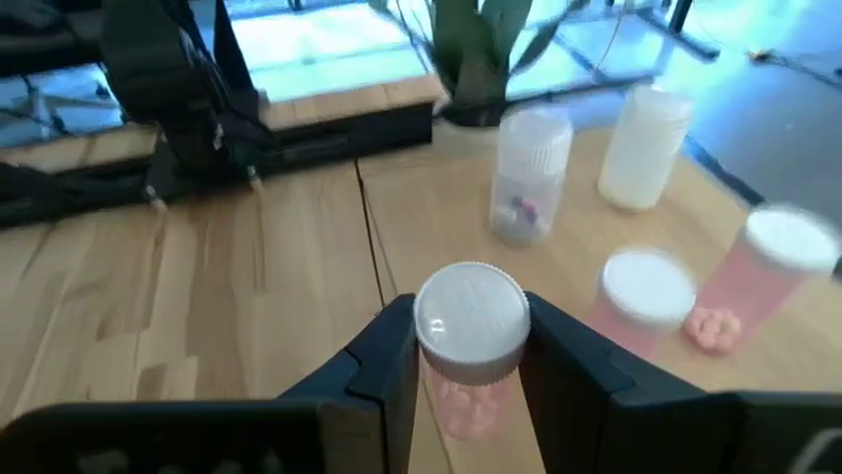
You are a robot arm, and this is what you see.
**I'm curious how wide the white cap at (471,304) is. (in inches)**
0.9

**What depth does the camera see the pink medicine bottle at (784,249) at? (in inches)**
5.3

